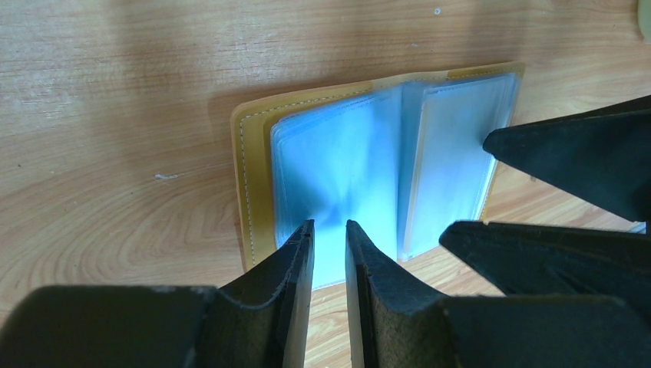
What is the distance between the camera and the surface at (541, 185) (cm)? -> Somewhere near 25.6 centimetres.
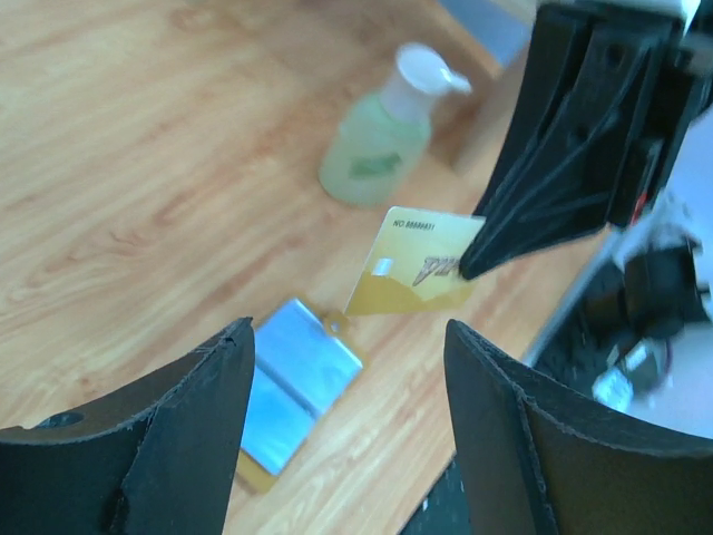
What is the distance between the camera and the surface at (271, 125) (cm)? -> Somewhere near 54.4 centimetres.
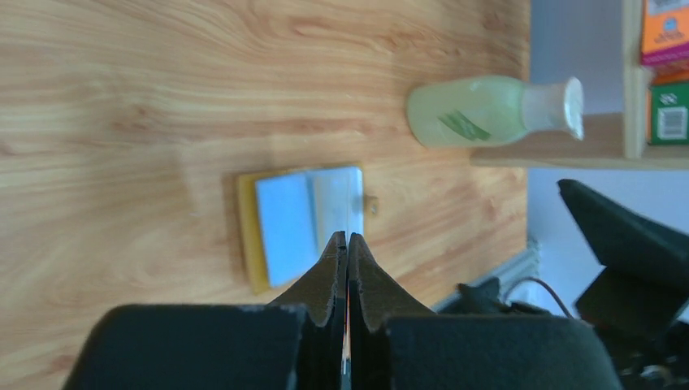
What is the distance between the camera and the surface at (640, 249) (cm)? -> Somewhere near 20.3 centimetres.
